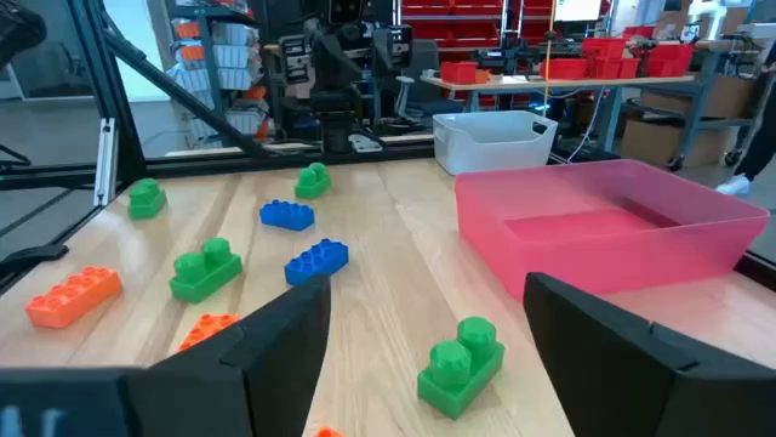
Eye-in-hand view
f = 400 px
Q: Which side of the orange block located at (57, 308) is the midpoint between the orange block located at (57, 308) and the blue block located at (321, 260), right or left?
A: right
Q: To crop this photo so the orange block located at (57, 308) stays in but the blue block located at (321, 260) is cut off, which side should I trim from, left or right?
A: right
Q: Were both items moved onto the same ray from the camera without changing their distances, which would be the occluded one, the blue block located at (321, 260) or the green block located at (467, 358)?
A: the blue block
